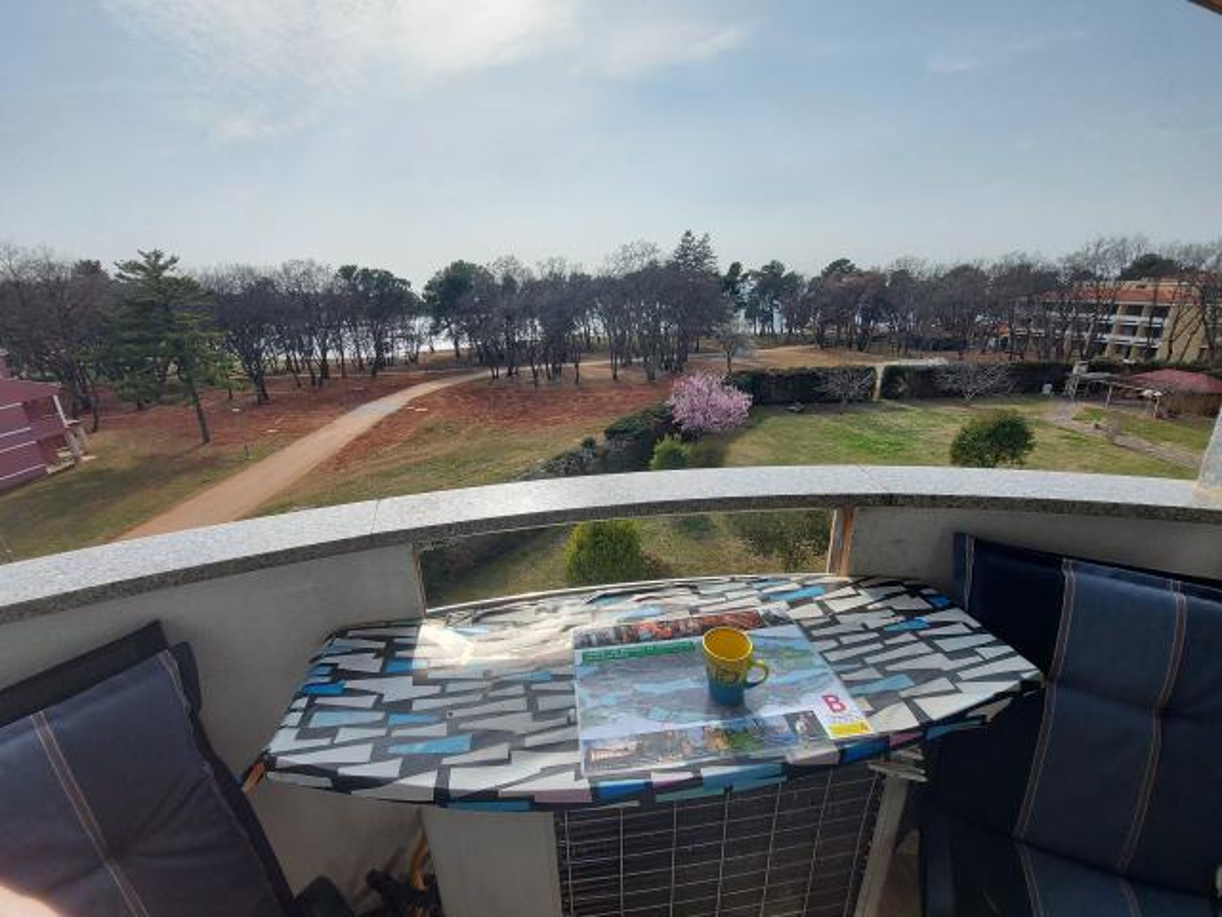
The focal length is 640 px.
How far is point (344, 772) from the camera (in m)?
0.806
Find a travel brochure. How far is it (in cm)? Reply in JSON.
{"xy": [680, 707], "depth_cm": 90.3}
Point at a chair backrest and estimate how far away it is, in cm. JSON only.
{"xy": [1096, 715], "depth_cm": 102.5}
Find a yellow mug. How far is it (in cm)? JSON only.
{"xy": [730, 665], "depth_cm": 89.2}
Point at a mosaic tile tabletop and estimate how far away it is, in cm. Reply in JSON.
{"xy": [526, 707], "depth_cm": 92.2}
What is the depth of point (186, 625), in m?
0.999
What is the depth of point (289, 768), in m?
0.819
